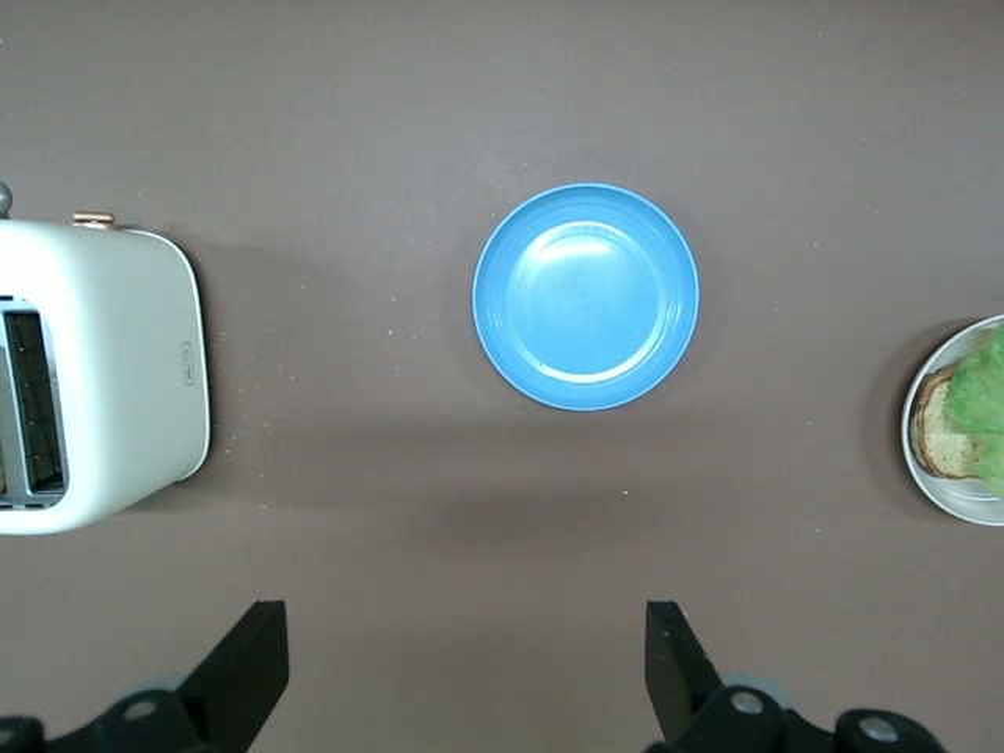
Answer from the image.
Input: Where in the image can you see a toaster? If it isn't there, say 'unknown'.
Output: (110,361)
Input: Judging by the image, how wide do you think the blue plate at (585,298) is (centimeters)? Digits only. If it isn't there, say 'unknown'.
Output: 20.2
